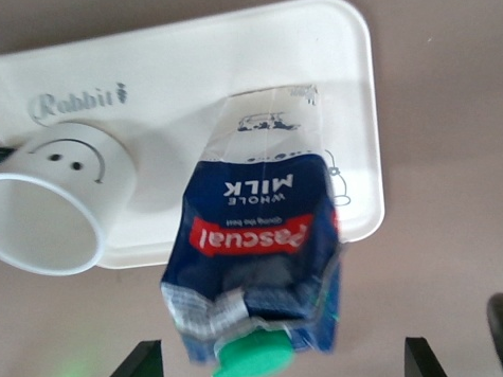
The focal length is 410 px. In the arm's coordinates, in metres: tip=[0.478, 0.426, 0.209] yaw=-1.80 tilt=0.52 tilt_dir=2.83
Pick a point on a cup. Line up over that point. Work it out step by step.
Cup: pixel (46, 207)
Where the gripper would land: (283, 344)
Offset right in the image ≈ -0.206 m
Offset up in the image ≈ -0.053 m (as if seen from straight overhead; perspective puts the point's pixel above the landing spot)
Image right, in the arm's axes = (cos(yaw), sin(yaw)) = (cos(-1.80), sin(-1.80)) = (-0.227, -0.974)
Image up, in the arm's axes = (-sin(yaw), cos(yaw)) = (0.974, -0.227)
Move = offset right * image right + offset up * image up = -0.206 * (-0.227, -0.974) + (-0.053) * (0.974, -0.227) = (-0.005, 0.213) m
Goal = tip + move = (0.478, 0.426) + (-0.005, 0.213) = (0.473, 0.639) m
Length of the move = sqrt((-0.005)^2 + 0.213^2) = 0.213 m
Lined up to begin with (within 0.02 m)? 0.213 >= 0.02, so no
